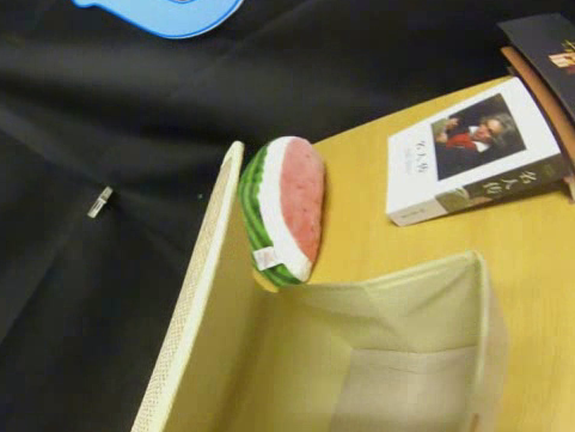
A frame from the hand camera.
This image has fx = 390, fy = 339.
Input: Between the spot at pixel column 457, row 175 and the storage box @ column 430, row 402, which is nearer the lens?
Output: the storage box @ column 430, row 402
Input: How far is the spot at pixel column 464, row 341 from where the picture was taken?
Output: 35.1 centimetres
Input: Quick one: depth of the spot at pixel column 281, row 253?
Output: 58.3 centimetres
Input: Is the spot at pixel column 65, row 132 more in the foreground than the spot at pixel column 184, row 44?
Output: no
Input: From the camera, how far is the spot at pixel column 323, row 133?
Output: 87.5 centimetres
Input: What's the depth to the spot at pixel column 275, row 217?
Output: 58.6 centimetres
